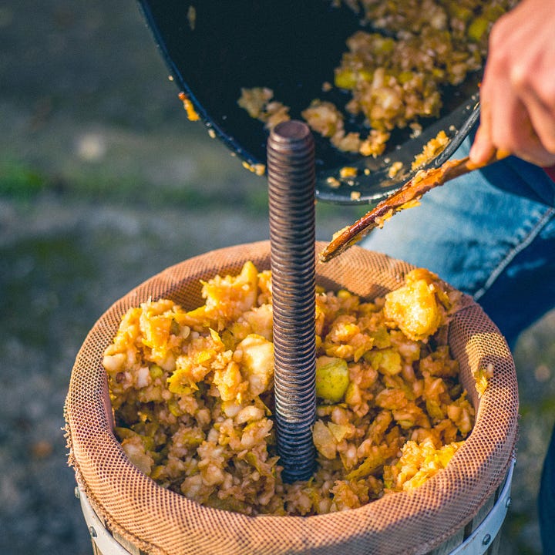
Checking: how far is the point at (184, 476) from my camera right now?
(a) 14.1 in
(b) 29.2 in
b
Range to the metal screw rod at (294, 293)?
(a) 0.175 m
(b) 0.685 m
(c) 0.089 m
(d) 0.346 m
b
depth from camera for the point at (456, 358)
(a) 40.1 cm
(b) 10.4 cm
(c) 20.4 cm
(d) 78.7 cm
d
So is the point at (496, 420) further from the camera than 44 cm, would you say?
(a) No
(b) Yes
b
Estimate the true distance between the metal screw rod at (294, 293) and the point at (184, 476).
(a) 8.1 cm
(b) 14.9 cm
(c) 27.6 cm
b
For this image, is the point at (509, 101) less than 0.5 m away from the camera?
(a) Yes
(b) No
b
